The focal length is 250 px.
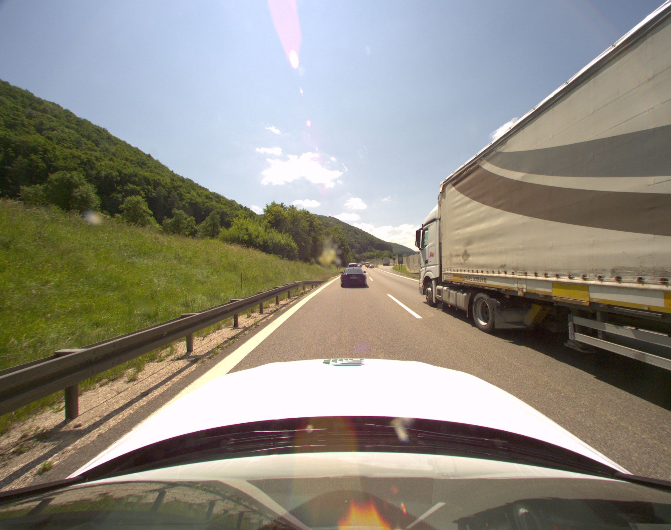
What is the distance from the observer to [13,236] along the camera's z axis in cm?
742

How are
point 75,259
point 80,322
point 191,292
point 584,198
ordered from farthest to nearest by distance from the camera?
point 191,292 → point 75,259 → point 80,322 → point 584,198

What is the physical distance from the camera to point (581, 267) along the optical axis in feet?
10.9

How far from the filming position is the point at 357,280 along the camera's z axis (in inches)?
676

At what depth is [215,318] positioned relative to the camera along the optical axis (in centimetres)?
509

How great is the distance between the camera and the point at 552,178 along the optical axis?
3740mm

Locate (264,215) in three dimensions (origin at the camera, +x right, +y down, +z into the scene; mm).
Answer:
(-16898, -10599, 55871)

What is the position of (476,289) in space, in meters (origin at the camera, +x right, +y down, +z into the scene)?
(3.81, 0.71, 6.99)

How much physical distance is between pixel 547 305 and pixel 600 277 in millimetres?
2005

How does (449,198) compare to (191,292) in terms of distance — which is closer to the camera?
(449,198)

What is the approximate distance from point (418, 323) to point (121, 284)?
8887 mm

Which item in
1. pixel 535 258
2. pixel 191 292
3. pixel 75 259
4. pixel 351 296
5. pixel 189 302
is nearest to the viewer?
pixel 535 258

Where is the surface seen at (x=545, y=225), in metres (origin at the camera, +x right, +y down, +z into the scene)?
(3.19, -0.59, 3.90)

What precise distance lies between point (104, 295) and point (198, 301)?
9.29ft

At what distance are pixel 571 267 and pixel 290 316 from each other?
6411 millimetres

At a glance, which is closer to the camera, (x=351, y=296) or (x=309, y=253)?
(x=351, y=296)

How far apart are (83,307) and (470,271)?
31.0 feet

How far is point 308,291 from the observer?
15179mm

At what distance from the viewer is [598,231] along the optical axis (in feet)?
10.2

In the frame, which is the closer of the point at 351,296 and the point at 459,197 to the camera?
the point at 459,197

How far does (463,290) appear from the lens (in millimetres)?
6798

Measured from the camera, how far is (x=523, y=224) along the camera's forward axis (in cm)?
437

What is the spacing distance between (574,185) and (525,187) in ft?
2.94
